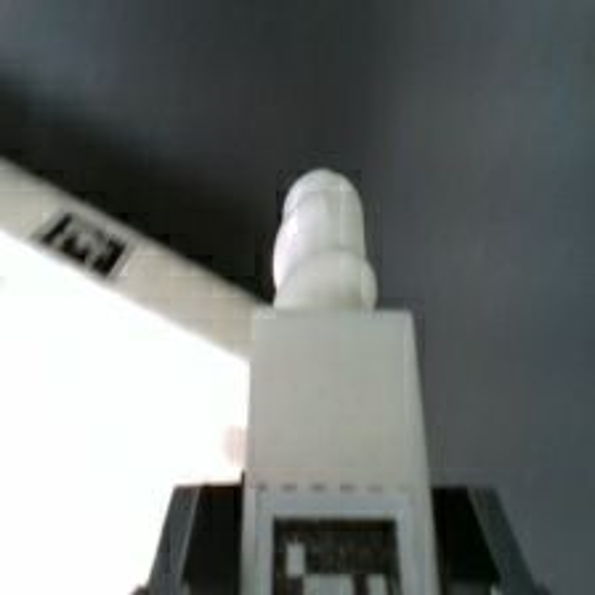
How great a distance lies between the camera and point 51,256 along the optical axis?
12.1 centimetres

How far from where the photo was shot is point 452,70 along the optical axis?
5.73 inches

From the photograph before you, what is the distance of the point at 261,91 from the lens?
0.143m

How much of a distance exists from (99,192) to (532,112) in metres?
0.153

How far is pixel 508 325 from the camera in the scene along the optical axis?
0.165m

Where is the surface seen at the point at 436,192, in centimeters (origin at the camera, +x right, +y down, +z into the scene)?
(4.9, -2.1, 15.3)

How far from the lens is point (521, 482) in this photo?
0.588 feet

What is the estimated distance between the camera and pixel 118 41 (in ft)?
0.453

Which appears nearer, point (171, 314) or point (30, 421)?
point (171, 314)

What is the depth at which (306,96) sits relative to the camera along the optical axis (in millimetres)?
144

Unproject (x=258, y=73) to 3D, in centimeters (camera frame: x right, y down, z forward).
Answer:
(-1.4, -4.2, 14.2)

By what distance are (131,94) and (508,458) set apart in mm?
167

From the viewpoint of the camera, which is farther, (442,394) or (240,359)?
(442,394)

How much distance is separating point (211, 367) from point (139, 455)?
5.9 centimetres

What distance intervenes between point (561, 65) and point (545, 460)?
9.1cm

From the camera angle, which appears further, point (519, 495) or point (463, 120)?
point (519, 495)

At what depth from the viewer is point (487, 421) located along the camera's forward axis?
17.3cm
